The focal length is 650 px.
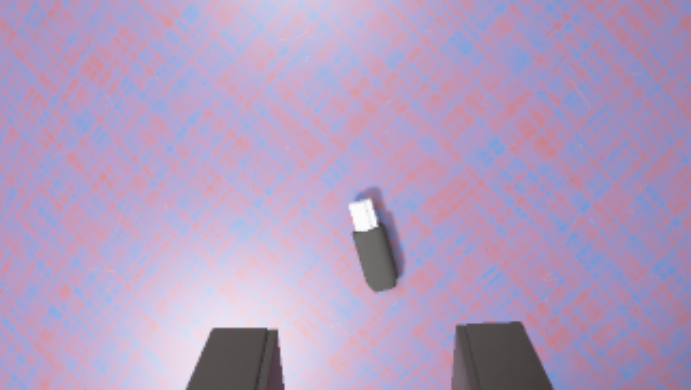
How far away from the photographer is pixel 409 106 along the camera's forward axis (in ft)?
1.113

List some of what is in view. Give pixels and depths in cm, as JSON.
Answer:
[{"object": "plug", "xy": [373, 247], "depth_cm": 34.3}]

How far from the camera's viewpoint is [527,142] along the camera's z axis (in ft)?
1.095

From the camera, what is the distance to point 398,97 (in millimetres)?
339

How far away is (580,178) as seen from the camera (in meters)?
0.333

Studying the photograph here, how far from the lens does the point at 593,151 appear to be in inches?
12.95

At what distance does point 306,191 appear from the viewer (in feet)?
1.169
